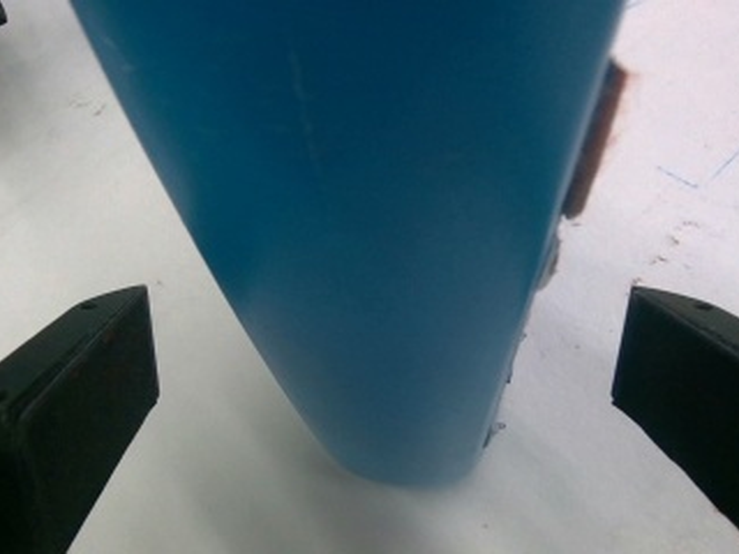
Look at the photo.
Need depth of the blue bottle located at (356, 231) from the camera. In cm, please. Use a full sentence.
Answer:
Looking through the camera, the blue bottle located at (356, 231) is about 4.2cm away.
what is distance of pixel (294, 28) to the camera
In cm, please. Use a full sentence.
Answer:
The distance between the lens and pixel (294, 28) is 2.9cm.
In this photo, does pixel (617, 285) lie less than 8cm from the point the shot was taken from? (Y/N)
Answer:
N.
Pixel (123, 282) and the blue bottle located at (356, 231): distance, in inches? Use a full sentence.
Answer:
The straight-line distance between pixel (123, 282) and the blue bottle located at (356, 231) is 6.4in.
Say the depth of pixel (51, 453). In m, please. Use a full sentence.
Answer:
The depth of pixel (51, 453) is 0.057m.
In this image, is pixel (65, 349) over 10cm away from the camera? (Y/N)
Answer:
N.
